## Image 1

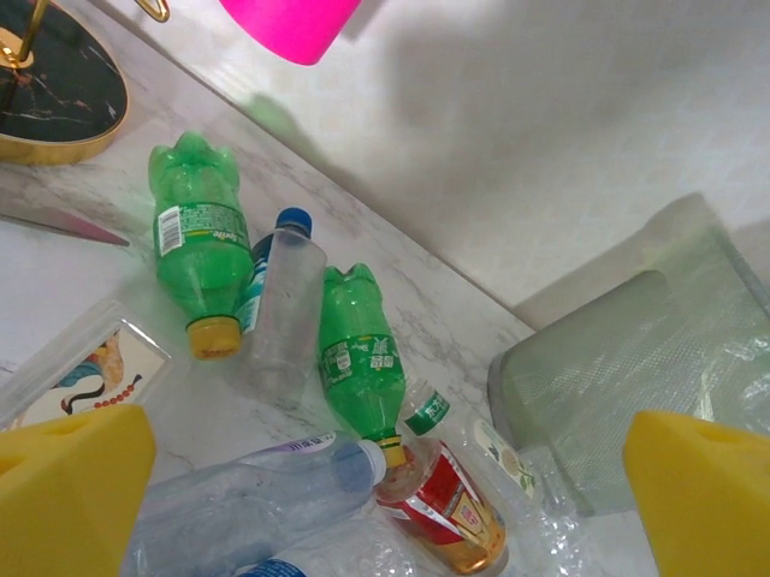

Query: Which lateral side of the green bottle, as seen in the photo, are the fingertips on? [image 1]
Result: right
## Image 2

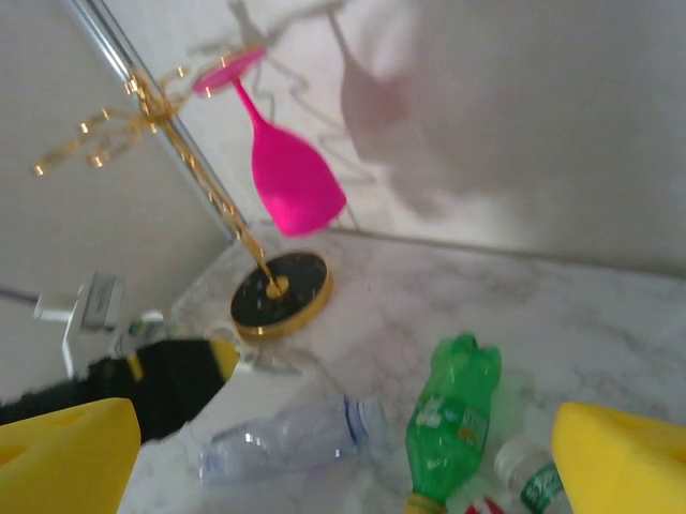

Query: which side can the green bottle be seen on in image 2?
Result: right
